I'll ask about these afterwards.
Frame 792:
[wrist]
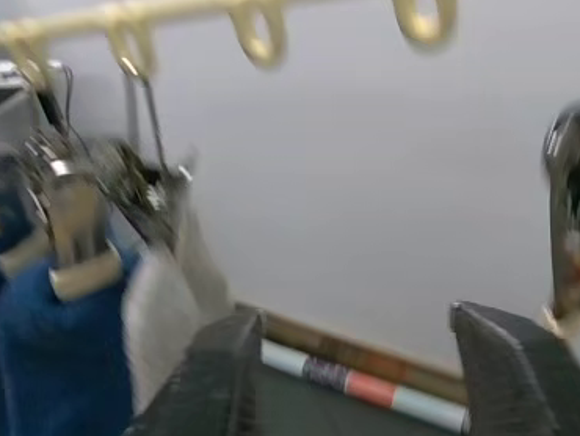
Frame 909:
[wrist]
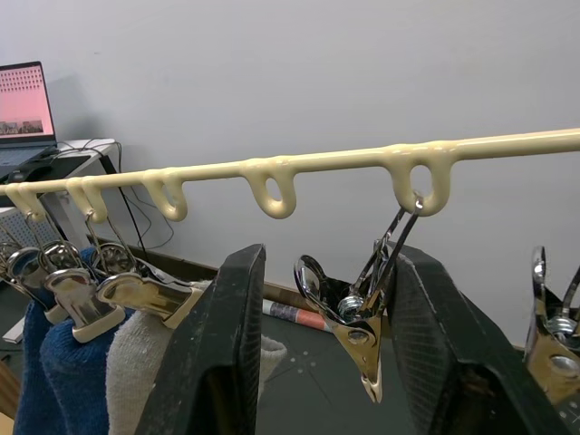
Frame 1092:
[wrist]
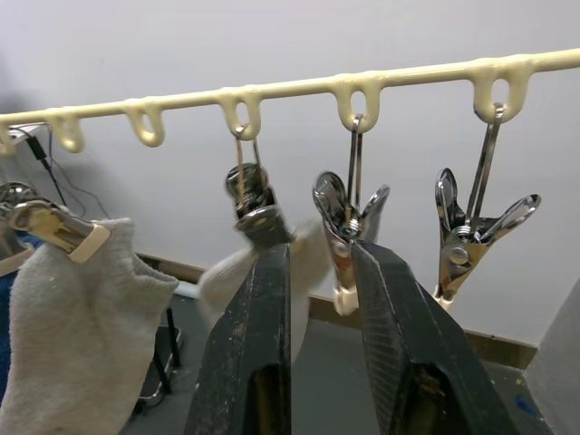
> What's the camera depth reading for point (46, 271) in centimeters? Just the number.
17.0
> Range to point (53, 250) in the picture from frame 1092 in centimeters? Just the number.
17.0
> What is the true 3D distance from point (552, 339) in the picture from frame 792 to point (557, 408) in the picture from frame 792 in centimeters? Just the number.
1.3
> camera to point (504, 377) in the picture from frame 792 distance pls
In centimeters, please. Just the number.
8.0
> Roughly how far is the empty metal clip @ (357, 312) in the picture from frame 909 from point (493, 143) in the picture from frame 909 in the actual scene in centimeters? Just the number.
5.0
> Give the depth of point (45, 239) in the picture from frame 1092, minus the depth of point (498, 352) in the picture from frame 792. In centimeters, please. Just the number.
8.1
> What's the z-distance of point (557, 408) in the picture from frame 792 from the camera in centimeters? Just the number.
6.7
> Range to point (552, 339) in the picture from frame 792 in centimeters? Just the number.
7.8
